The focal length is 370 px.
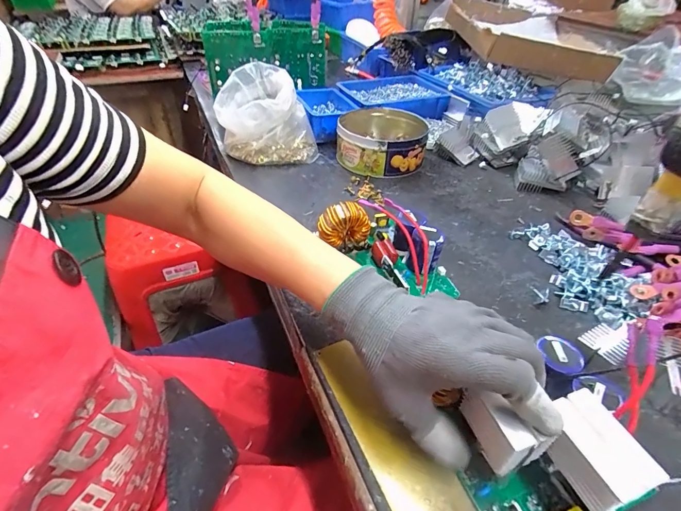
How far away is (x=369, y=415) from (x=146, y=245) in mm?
787

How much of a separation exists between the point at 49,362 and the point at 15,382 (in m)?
0.018

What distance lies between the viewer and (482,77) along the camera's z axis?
74.3 cm

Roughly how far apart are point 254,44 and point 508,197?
58.4cm

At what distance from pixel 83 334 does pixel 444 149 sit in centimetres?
59.9

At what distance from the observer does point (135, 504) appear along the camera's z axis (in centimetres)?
29.8

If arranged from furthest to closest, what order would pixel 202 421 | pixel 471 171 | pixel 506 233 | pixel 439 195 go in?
pixel 471 171 → pixel 439 195 → pixel 506 233 → pixel 202 421

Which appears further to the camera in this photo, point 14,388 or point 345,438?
point 345,438

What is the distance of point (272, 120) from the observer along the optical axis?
23.97 inches

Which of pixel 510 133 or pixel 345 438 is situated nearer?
pixel 345 438

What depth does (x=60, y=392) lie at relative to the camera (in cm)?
20.7

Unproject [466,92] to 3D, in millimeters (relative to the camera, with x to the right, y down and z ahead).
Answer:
(248, -318, 729)

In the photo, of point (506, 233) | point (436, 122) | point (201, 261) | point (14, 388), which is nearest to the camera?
point (14, 388)

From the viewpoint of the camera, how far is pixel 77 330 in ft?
0.744

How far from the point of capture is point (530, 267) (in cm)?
44.1

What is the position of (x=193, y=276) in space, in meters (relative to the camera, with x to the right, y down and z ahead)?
(-0.354, 0.052, 0.900)

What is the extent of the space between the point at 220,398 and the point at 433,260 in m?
0.315

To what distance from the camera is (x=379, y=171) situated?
59.9 centimetres

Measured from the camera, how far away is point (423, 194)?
57.5cm

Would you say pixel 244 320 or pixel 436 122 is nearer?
pixel 244 320

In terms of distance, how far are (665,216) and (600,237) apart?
0.895 feet

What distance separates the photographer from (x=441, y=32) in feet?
2.950

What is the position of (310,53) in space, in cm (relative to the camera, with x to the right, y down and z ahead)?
(-6.4, -43.9, 80.9)
